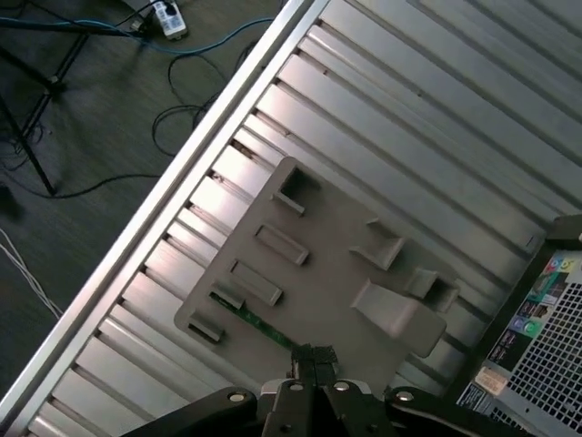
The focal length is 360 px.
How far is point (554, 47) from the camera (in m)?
0.388
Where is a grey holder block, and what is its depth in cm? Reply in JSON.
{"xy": [437, 291], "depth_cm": 34.9}
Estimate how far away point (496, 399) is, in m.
0.317
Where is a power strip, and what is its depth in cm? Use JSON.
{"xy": [173, 25], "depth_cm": 120.5}
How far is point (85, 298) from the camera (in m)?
0.362
